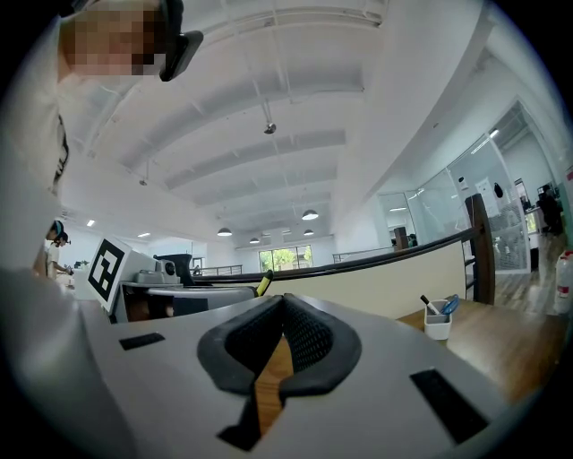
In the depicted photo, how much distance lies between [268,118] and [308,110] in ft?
3.451

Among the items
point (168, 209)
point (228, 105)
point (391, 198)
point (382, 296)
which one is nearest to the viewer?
point (382, 296)

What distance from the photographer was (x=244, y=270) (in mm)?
5658

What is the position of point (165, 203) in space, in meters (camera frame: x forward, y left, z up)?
(3.787, 4.239, 0.791)

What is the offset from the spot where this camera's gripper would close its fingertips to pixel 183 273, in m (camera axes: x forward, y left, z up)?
(0.406, 0.457, -0.163)

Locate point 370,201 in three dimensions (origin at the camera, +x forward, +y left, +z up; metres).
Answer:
(3.032, -2.114, 0.630)

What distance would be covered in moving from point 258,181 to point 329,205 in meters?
3.270

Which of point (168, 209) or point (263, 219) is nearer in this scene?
point (168, 209)

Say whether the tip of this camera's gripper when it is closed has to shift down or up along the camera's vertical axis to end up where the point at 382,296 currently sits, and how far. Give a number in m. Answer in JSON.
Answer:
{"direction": "down", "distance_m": 0.261}

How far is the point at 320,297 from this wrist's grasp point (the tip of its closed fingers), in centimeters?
53.1

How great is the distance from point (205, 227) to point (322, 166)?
5.117 metres

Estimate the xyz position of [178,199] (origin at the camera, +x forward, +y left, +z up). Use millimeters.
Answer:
(4227, 4003, 1009)

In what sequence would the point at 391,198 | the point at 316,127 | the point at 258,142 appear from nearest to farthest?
the point at 316,127 → the point at 258,142 → the point at 391,198

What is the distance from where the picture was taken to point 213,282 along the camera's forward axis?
62.0 cm

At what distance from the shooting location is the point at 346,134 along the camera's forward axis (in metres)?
2.701

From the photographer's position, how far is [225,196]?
4.525 meters

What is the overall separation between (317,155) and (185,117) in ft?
10.295

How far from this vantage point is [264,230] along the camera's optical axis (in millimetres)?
6331

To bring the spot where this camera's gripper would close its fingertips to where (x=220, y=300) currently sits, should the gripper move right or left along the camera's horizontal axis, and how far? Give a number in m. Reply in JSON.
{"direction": "left", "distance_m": 0.050}

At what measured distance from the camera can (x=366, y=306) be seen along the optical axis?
492 millimetres

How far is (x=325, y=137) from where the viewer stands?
2.844 metres

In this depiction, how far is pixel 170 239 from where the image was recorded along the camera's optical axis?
191.55 inches

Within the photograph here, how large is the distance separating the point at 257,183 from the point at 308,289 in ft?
13.336

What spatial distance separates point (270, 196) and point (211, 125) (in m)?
3.069

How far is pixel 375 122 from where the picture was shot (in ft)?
5.291

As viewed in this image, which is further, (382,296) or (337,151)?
(337,151)

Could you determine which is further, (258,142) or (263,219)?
(263,219)
